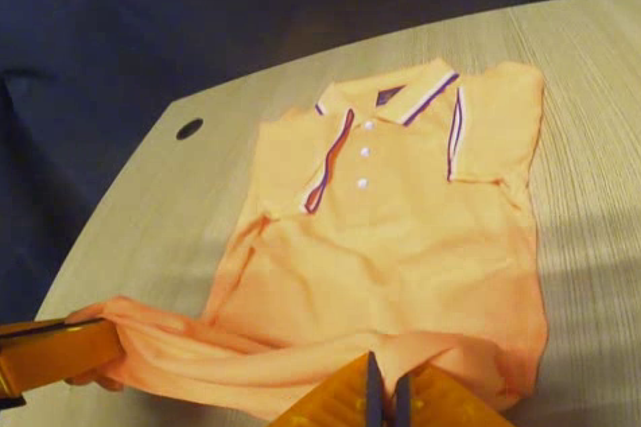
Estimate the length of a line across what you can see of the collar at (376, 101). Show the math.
Physical size: about 15.1 cm
Opposite edges: (325, 114), (450, 84)
Apparent size = sqrt((450 - 325)^2 + (114 - 84)^2) = 129 px
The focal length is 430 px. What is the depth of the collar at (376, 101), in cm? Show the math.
Depth = focal length * physical size / apparent size = 430 * 15.1 / 129 = 50.3 cm
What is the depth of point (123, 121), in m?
0.75
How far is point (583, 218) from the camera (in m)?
0.28
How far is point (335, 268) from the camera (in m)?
0.32
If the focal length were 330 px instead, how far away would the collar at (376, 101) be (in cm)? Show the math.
Depth = focal length * physical size / apparent size = 330 * 15.1 / 129 = 38.6 cm
